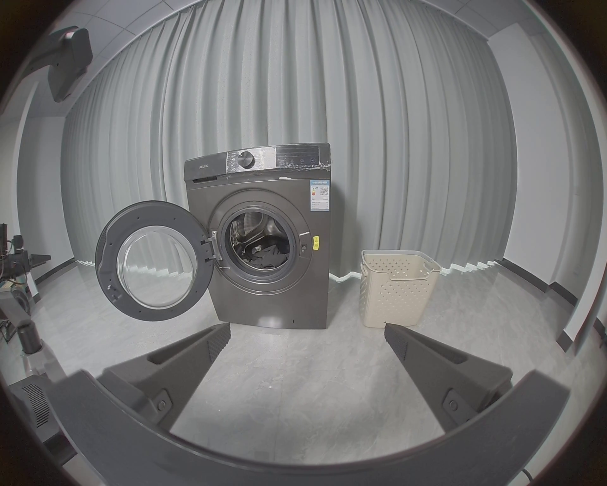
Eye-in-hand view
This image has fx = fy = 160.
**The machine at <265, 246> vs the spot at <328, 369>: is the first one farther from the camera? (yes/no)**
Yes

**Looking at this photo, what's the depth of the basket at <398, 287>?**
664 millimeters

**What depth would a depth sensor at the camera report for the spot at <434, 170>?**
966 millimeters

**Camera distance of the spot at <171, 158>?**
981 millimeters

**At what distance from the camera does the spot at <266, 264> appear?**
746 millimeters

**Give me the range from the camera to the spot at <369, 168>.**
1017 millimeters

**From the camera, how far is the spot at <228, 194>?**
576 millimeters

